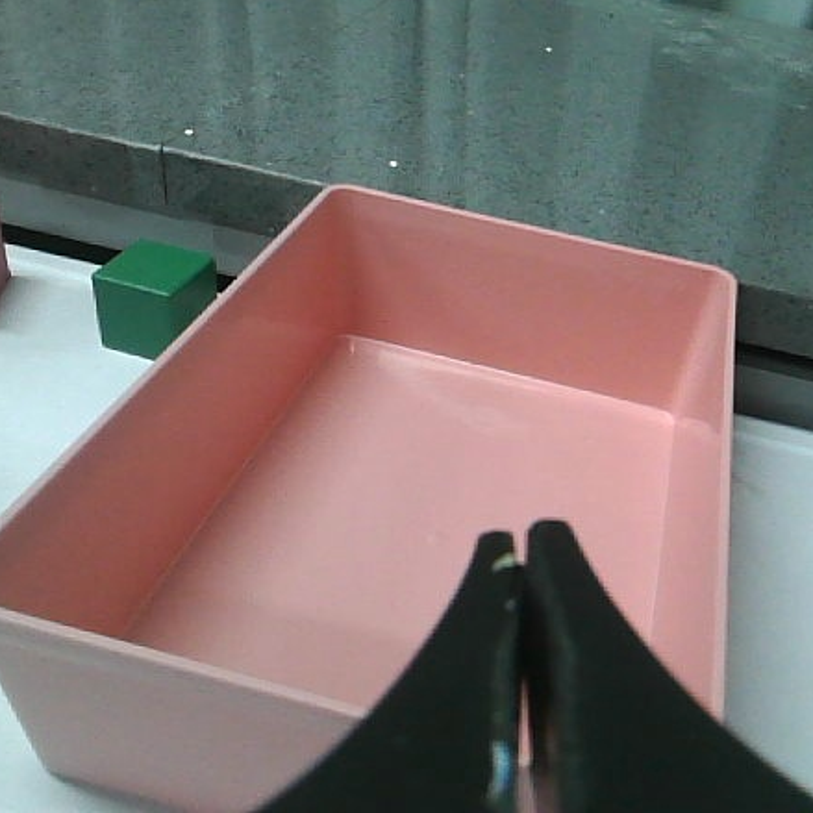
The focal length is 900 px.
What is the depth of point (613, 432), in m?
0.53
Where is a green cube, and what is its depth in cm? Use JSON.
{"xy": [156, 286], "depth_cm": 51.6}
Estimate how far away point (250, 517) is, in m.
0.44
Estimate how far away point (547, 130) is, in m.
0.67
